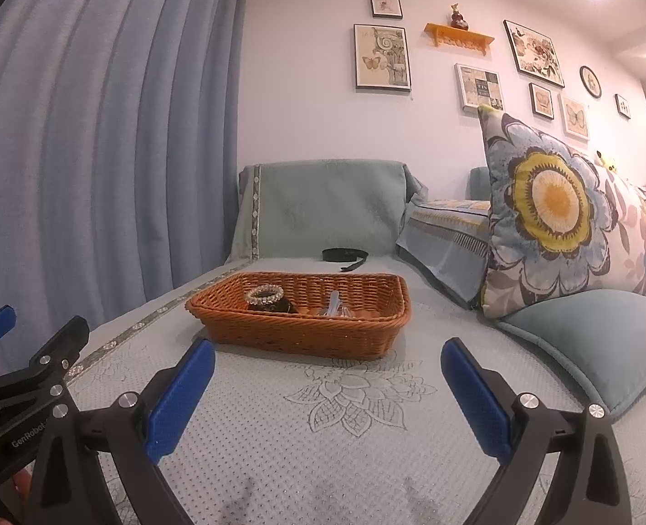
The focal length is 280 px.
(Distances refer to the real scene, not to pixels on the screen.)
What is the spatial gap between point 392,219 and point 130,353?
108.8 centimetres

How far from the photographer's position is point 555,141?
338mm

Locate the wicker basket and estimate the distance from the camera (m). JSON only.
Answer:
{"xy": [302, 325], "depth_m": 0.292}

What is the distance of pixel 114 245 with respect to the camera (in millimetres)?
585

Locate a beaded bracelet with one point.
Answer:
(265, 294)

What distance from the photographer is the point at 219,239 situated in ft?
3.996

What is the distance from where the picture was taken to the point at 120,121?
529 millimetres

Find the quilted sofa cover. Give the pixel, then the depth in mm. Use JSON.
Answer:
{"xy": [354, 448], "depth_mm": 179}

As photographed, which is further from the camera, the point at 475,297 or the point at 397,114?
the point at 397,114

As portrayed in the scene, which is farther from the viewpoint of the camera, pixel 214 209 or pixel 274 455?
pixel 214 209

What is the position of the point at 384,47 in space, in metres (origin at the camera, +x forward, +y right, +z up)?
(1.188, 0.328, 1.186)

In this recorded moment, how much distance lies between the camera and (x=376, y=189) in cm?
120.1

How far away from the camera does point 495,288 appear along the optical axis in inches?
15.30

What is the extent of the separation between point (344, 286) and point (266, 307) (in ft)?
0.523

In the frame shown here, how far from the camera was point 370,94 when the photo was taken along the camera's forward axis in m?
1.273

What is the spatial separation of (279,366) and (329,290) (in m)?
0.182

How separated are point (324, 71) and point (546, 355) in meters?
1.546

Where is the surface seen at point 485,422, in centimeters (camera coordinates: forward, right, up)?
(6.5, 5.0, -4.9)

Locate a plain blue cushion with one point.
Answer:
(605, 329)

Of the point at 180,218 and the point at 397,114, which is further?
the point at 397,114

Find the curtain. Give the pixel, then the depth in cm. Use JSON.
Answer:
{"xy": [104, 151], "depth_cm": 51.8}

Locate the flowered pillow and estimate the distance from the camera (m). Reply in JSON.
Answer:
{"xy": [559, 215], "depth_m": 0.320}

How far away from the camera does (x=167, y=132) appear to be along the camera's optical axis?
2.400 feet
